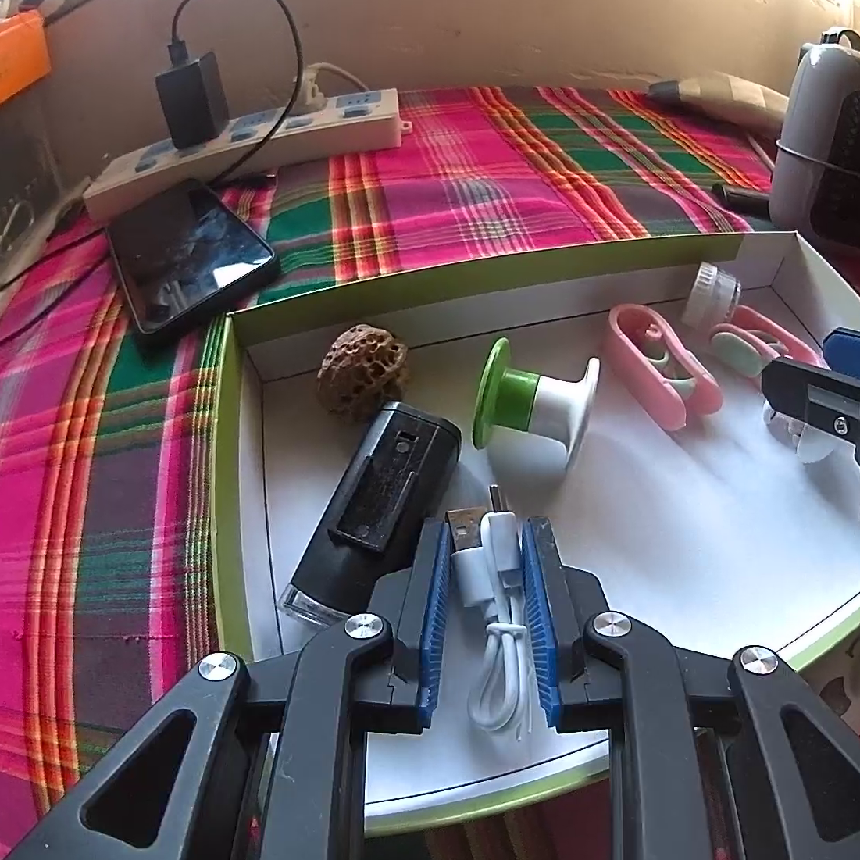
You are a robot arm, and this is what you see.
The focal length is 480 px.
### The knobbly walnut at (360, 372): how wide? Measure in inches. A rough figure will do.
1 inch.

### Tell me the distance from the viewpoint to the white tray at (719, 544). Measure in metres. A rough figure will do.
0.13 metres.

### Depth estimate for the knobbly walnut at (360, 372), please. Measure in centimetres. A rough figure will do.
14 centimetres.

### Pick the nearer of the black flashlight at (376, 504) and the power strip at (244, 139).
The black flashlight.

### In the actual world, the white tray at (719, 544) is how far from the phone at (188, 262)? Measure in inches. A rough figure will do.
10 inches.

